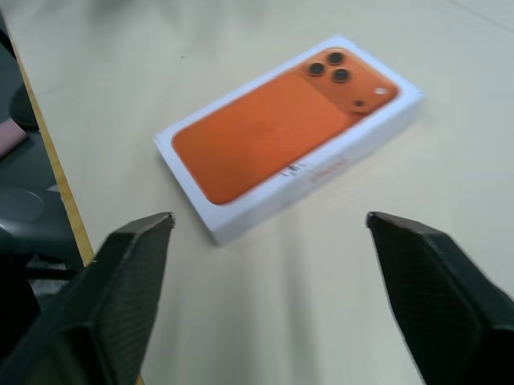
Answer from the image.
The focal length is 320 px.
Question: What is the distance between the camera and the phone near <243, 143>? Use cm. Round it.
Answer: 20

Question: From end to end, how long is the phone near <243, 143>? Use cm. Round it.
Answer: 15

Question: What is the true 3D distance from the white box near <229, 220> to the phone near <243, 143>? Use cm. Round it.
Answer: 5

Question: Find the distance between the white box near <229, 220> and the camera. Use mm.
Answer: 180

